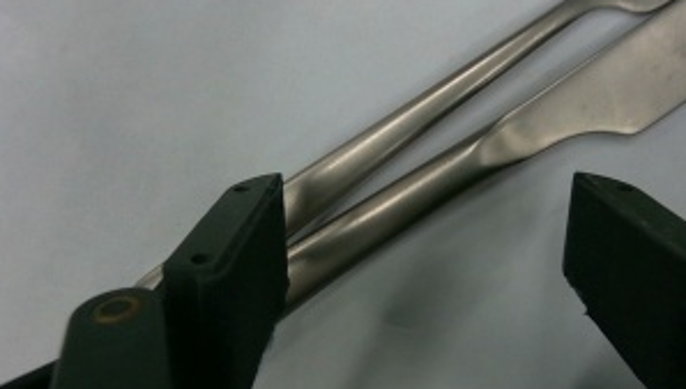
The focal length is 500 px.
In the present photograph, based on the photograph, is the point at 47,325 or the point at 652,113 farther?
the point at 47,325

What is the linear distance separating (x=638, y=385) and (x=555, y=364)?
0.070ft

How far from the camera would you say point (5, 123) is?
12.5cm

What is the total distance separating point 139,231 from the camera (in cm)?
12.6

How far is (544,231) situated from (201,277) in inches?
3.24

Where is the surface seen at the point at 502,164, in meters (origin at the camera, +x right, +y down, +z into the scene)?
(0.038, -0.007, 0.114)

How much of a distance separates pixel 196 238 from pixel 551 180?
0.265 feet

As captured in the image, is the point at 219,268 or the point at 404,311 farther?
the point at 404,311

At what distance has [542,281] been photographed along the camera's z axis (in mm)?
117

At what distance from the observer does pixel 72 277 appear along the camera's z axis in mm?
129

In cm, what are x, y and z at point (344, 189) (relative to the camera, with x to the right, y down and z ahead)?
(0.1, -0.1, 11.9)

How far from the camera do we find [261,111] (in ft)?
0.389

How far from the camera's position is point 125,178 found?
0.124m

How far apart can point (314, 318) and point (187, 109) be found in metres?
0.058

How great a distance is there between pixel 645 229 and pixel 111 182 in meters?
0.114

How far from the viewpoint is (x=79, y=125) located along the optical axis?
0.123 meters

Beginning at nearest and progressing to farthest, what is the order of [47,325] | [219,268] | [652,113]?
1. [219,268]
2. [652,113]
3. [47,325]

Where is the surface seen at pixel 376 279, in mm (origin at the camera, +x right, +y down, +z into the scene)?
(8, 20, 121)

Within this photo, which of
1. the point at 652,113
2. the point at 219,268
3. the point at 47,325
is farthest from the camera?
the point at 47,325

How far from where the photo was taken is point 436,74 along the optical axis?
4.46 inches

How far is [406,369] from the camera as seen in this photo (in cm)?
12.4

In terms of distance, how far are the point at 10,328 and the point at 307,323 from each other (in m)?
0.074

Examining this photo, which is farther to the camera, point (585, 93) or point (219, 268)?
point (585, 93)
